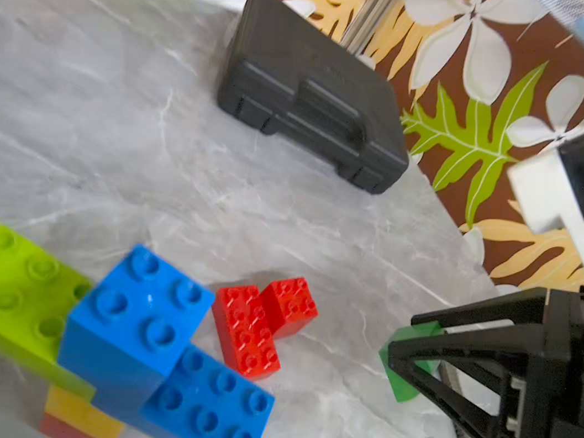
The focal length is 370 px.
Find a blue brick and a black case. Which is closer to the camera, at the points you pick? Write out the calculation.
Blue brick: at (135, 322), depth ~ 11.2 cm
Black case: at (296, 87), depth ~ 38.9 cm
Comparison: 11.2 < 38.9
Answer: blue brick
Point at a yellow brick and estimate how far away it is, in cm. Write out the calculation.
Position in the image: (98, 430)
Edges: (48, 396), (118, 435)
Size in the image = sqrt((118 - 48)**2 + (435 - 396)**2) = 80 px
Real size ~ 3.4 cm
Distance = focal length * real size / size in the image = 370 * 3.4 / 80 = 15.7 cm
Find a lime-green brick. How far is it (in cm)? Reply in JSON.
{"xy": [2, 292], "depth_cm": 12.7}
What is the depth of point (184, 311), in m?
0.12
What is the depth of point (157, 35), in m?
0.40
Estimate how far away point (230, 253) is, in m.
0.31
